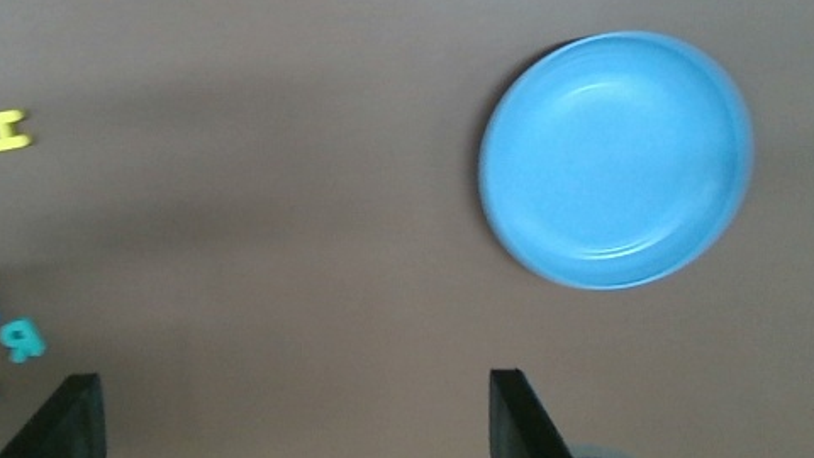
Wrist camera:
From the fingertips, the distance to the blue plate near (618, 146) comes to 40.7 centimetres.
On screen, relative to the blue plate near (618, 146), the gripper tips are lower.
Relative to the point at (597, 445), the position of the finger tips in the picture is higher.
